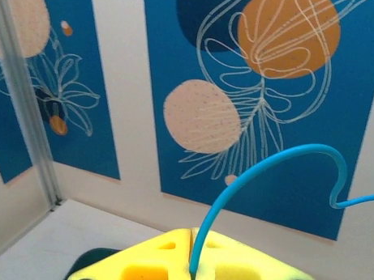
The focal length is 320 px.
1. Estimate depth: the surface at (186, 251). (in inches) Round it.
Approx. 3 in
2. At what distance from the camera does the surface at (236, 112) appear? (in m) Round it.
Approx. 0.62 m
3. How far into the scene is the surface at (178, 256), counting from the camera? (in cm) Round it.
Approx. 7 cm
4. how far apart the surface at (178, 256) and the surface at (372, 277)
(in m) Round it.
Approx. 0.75 m
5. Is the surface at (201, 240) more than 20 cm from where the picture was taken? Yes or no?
No
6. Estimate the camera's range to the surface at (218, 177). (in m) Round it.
Approx. 0.72 m
